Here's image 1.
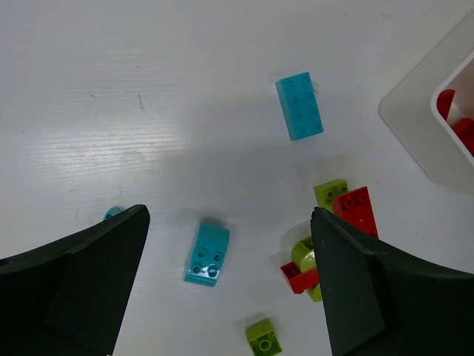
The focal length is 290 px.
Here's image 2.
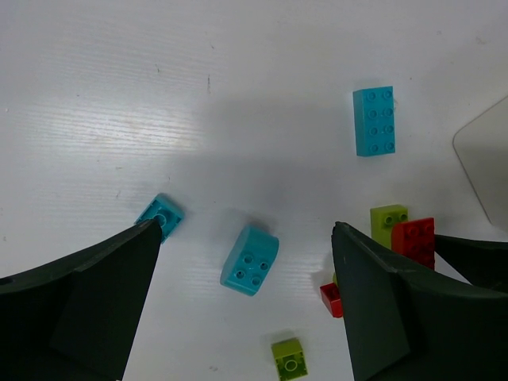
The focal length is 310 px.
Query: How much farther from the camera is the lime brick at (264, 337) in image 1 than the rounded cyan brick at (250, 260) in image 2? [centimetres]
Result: 4.6
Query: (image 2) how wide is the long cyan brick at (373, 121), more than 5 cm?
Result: no
